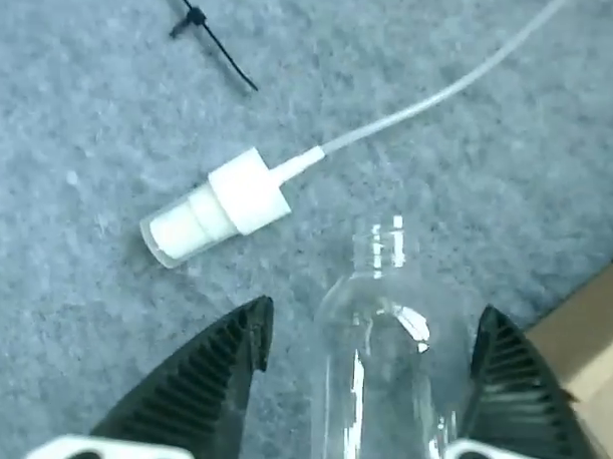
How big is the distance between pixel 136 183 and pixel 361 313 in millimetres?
84

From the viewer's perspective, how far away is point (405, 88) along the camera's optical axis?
153 millimetres

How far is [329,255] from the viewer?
0.475 ft

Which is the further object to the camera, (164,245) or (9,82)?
(9,82)

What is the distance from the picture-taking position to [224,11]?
0.158 m

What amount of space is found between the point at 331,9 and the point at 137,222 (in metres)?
0.098

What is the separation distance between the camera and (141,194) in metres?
0.149

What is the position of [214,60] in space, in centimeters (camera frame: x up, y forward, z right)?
(5.8, 15.6, -3.2)

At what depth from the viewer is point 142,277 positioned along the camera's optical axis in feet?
0.475

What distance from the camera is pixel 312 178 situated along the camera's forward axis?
14.9 cm

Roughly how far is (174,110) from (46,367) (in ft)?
0.298

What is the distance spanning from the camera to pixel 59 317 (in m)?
0.144

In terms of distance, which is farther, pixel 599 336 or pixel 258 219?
pixel 258 219

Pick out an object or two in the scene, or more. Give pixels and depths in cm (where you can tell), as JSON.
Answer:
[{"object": "clear bottle", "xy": [381, 328]}, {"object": "box", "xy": [587, 337], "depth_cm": 11.0}]

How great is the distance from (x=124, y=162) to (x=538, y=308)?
14.1 cm

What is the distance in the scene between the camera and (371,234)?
0.145m

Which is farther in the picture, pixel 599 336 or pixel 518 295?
pixel 518 295

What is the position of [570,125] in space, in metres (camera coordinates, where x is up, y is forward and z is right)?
(0.035, 0.150, 0.088)
